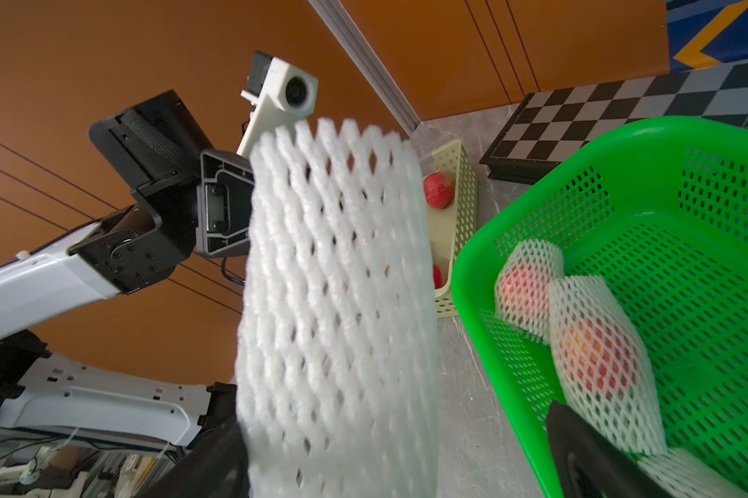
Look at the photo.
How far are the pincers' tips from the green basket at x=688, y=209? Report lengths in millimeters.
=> 359mm
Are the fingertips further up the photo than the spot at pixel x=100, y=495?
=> yes
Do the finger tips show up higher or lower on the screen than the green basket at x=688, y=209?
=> lower
